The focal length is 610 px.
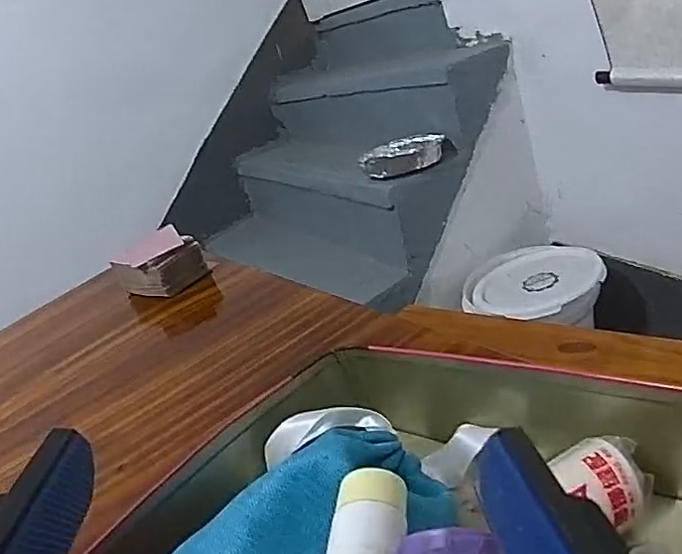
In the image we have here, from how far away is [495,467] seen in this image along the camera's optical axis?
0.109 metres

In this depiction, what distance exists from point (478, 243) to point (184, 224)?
3.308 feet

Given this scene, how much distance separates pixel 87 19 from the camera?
164.9 cm

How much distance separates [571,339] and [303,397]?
0.674 metres

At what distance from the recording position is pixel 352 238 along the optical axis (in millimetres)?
1522

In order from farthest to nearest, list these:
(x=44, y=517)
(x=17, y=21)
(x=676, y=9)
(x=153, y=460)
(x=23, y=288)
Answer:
(x=23, y=288), (x=17, y=21), (x=676, y=9), (x=153, y=460), (x=44, y=517)

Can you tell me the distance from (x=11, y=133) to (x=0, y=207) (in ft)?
0.741

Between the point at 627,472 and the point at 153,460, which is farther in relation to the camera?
the point at 153,460

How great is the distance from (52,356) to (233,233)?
1.451 m

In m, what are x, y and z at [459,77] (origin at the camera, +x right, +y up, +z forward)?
(0.267, 0.438, 1.288)

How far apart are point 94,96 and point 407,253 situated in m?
1.100

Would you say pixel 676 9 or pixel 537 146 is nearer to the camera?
pixel 676 9

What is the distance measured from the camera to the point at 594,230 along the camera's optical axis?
1348mm

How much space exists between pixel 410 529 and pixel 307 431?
0.241 ft

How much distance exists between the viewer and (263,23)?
196.5cm

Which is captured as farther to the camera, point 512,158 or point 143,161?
point 143,161

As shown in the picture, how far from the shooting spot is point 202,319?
529 millimetres

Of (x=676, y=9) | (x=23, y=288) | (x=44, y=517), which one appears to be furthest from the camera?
(x=23, y=288)

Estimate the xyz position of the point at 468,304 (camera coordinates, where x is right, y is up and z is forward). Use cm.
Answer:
(27.1, -5.8, 128.1)

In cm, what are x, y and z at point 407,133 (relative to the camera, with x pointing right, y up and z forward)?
(16.7, 35.3, 147.9)

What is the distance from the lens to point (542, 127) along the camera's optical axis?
1.347m

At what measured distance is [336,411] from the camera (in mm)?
255

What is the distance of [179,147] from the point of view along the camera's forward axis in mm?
1900
